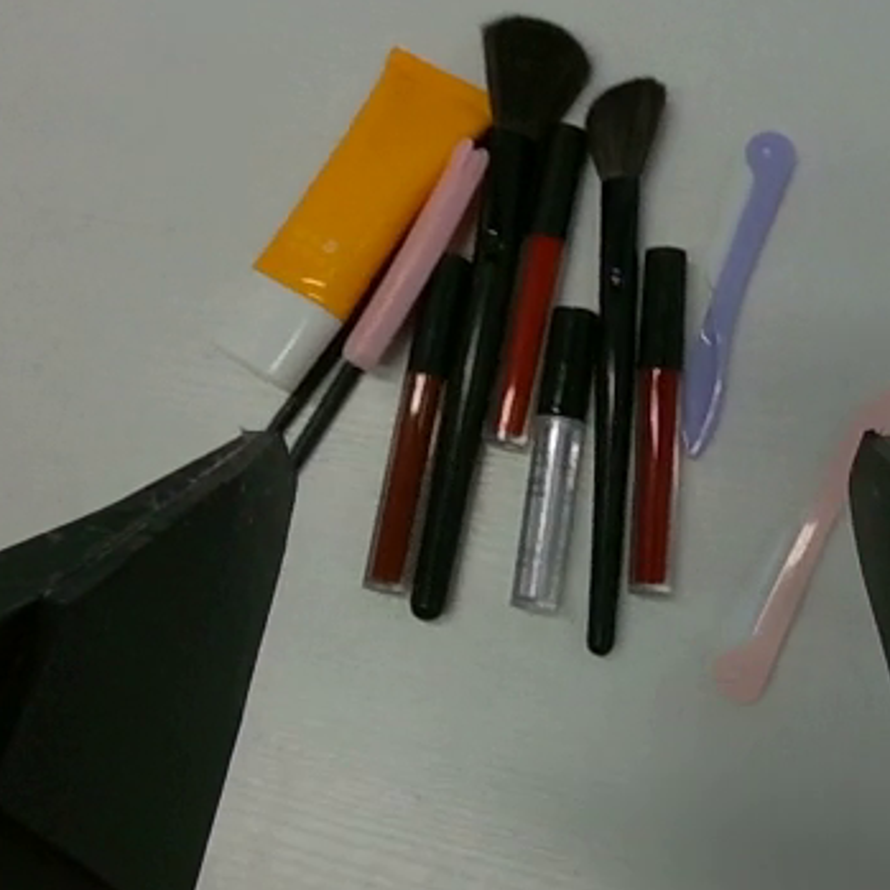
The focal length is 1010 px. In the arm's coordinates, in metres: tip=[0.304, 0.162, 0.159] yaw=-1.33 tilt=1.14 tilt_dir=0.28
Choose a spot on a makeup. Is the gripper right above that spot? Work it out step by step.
Makeup: at (526, 320)
Where the gripper would land: (623, 527)
Offset right in the picture ≈ -0.027 m
Offset up in the picture ≈ 0.061 m
Picture right, in the arm's axes = (cos(yaw), sin(yaw)) = (cos(-1.33), sin(-1.33)) = (0.238, -0.971)
Picture up, in the arm's axes = (-sin(yaw), cos(yaw)) = (0.971, 0.238)
Move = offset right * picture right + offset up * picture up = -0.027 * (0.238, -0.971) + 0.061 * (0.971, 0.238) = (0.053, 0.041) m
Goal = tip + move = (0.304, 0.162) + (0.053, 0.041) = (0.357, 0.203) m
Length of the move = sqrt(0.053^2 + 0.041^2) = 0.067 m
Lined up (within 0.02 m)? 0.067 >= 0.02, so no
